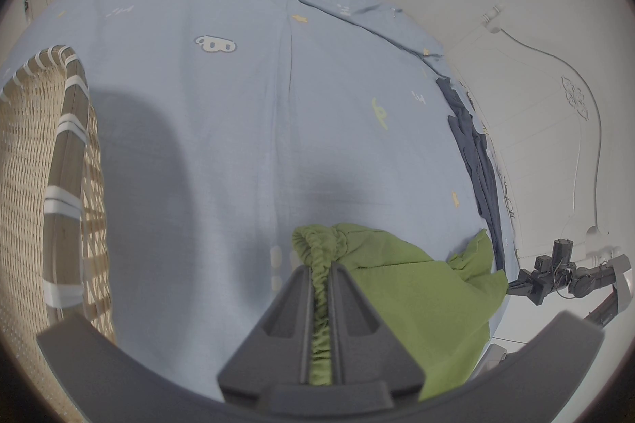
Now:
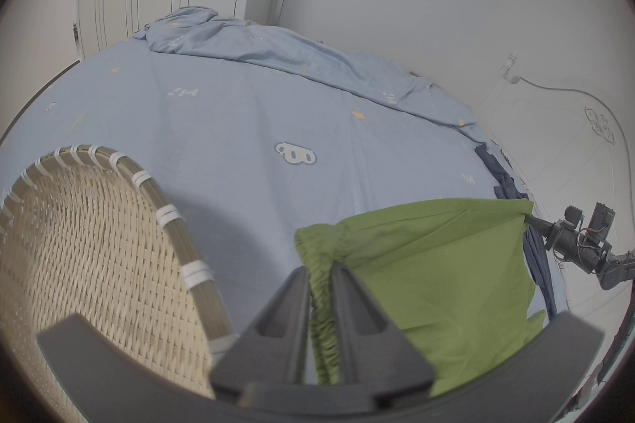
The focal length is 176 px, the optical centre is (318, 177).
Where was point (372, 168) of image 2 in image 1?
[299, 61]
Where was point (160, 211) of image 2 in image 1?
moved
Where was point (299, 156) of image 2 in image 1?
[218, 45]
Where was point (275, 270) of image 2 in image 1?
[172, 137]
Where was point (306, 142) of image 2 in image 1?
[229, 35]
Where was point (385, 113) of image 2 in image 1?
[335, 23]
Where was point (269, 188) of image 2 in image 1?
[181, 71]
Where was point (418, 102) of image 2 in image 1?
[377, 20]
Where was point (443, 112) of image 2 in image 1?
[406, 36]
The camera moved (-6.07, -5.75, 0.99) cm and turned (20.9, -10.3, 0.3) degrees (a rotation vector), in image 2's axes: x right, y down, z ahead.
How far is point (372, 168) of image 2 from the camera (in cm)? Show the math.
In image 1: (299, 61)
Lens distortion: too large to triangulate
Estimated depth ≈ 24.3 cm
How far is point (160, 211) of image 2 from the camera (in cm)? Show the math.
In image 1: it moved, so can't triangulate
Estimated depth ≈ 5.7 cm
